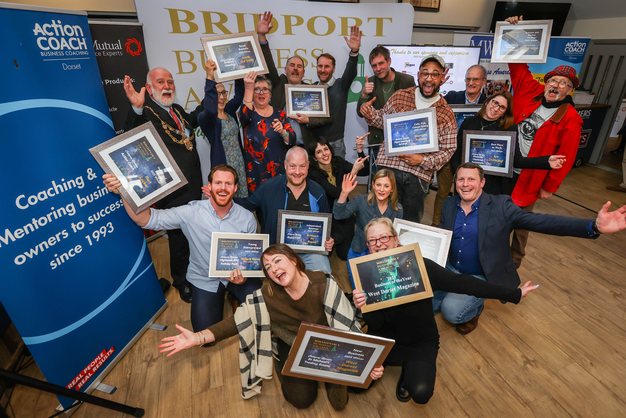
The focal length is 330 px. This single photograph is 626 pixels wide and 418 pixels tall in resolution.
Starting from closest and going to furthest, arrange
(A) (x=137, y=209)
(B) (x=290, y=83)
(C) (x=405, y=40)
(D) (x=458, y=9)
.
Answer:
(A) (x=137, y=209) → (B) (x=290, y=83) → (C) (x=405, y=40) → (D) (x=458, y=9)

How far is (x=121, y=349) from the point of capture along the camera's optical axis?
2570 mm

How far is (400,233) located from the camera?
270 centimetres

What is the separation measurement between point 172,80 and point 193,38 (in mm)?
1254

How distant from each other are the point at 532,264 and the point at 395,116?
230 centimetres

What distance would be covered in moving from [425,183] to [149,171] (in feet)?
8.38

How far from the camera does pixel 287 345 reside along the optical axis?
7.27 ft

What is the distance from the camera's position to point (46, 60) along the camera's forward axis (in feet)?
6.16

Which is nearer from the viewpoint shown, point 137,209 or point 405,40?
point 137,209

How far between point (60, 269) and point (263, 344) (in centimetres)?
134

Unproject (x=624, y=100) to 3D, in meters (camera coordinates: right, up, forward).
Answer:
(6.98, 2.43, 7.31)

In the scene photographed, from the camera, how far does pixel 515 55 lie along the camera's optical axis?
3.51 metres

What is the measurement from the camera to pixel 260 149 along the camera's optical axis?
3500 millimetres

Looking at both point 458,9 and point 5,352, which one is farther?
point 458,9

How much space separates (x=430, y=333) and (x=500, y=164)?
1869 mm

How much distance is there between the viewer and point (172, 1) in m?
3.75

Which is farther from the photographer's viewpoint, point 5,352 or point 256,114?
point 256,114

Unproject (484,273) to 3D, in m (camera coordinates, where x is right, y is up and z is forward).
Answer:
(1.42, -0.53, 2.70)

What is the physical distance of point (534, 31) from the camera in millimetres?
3430

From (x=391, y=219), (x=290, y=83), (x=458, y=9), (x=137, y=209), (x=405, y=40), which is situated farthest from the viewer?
(x=458, y=9)

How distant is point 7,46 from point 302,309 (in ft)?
6.96

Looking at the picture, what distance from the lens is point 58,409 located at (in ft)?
7.20

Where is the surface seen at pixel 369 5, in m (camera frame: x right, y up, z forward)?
(0.81, 2.90, 4.65)
